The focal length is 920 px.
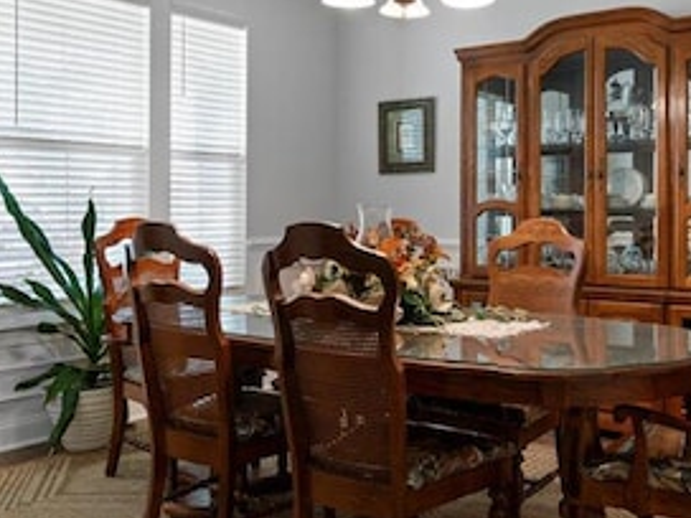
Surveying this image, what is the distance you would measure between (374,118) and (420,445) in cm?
357

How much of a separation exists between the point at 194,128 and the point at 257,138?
0.47 metres

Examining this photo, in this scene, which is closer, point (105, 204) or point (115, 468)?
point (115, 468)

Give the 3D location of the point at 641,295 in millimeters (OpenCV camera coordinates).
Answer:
(1355, 166, 4138)

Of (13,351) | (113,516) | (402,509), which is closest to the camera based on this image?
(402,509)

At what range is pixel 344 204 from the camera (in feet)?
19.5

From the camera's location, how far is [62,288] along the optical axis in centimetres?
424

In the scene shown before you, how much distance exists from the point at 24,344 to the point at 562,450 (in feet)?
9.22

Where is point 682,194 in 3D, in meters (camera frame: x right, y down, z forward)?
(1.51, -0.29, 4.04)

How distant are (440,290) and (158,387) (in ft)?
3.06

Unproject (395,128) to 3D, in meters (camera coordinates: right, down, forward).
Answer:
(0.31, -0.81, 5.62)

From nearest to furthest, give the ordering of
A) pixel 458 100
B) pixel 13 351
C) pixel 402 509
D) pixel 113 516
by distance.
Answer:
pixel 402 509
pixel 113 516
pixel 13 351
pixel 458 100

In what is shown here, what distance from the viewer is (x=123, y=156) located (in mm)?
4763

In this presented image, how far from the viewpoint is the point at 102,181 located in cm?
467

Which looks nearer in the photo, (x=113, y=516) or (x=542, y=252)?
(x=113, y=516)

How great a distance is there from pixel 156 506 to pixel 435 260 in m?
1.18

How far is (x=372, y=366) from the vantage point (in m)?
2.24

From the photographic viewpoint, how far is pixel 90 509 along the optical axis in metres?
3.52

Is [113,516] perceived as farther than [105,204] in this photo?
No

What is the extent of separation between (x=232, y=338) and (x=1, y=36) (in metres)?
2.32

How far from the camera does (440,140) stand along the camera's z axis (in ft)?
17.8

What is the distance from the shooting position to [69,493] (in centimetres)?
369

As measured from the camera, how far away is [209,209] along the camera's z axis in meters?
5.22
